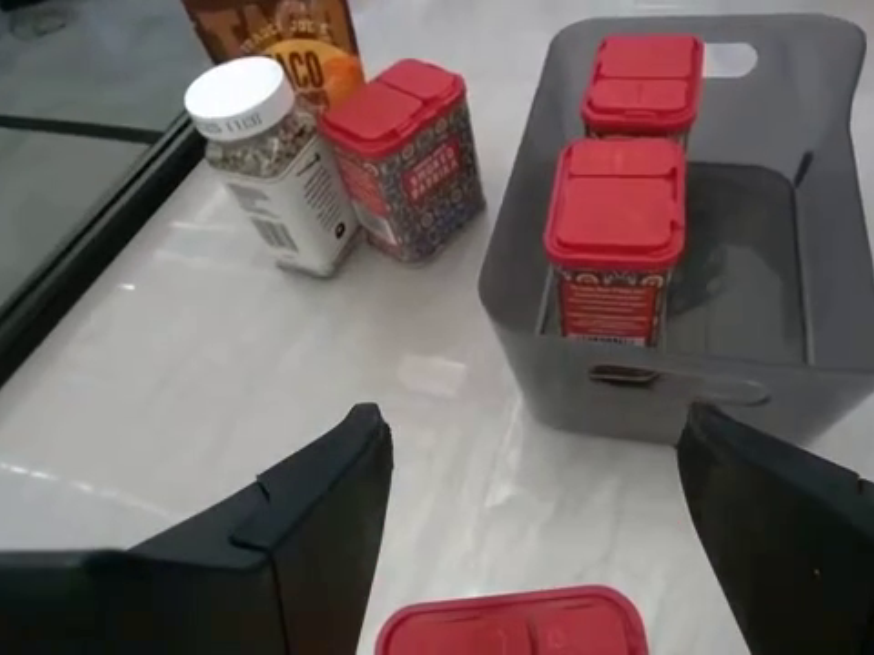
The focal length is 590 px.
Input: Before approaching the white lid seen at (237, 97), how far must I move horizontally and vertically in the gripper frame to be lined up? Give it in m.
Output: left by 0.125m, up by 0.067m
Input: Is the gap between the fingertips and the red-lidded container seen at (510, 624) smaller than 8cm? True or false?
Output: true
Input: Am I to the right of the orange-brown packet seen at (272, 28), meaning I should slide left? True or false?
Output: true
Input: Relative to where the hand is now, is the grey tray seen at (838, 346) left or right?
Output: right
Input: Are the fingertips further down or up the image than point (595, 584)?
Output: up
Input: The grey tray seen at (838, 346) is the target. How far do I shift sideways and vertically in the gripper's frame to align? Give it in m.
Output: right by 0.150m, down by 0.038m
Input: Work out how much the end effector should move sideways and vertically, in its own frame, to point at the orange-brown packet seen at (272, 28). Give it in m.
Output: left by 0.128m, up by 0.106m
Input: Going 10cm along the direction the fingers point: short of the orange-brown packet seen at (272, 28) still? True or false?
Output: true
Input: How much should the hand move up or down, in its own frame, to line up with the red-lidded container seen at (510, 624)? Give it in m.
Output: down by 0.056m
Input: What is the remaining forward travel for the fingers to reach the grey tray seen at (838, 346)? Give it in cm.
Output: 14.8cm
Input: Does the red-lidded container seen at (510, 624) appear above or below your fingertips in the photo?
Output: below
